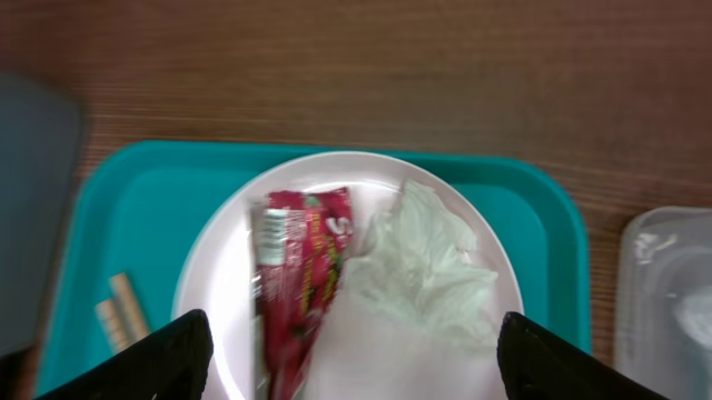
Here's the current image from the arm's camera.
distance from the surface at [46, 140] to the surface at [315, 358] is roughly 0.215 meters
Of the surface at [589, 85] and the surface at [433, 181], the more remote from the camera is the surface at [589, 85].
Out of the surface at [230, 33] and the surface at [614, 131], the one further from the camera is the surface at [230, 33].
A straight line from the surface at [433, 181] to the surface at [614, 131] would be 0.125 meters long.
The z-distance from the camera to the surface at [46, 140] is 0.225 meters.
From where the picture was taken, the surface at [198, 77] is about 0.257 meters away.
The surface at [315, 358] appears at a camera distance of 0.206 meters.
